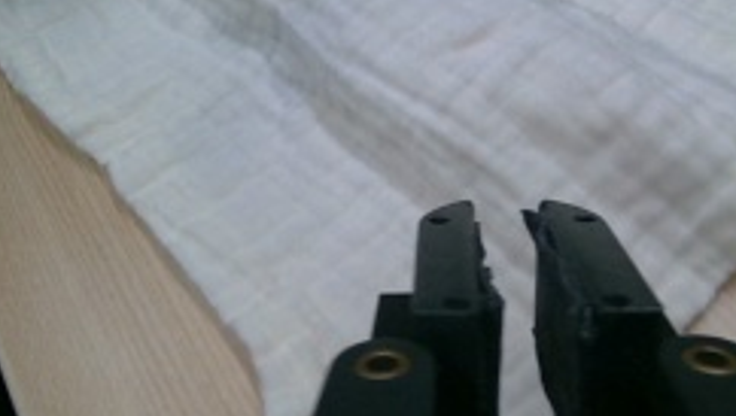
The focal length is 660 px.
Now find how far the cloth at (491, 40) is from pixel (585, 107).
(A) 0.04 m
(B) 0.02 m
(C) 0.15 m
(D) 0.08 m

(A) 0.04 m

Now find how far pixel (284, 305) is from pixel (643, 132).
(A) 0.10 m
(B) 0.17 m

(A) 0.10 m

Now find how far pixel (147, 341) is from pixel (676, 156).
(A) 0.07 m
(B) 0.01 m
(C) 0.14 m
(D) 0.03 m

(C) 0.14 m

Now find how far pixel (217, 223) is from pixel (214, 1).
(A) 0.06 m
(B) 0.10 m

(B) 0.10 m

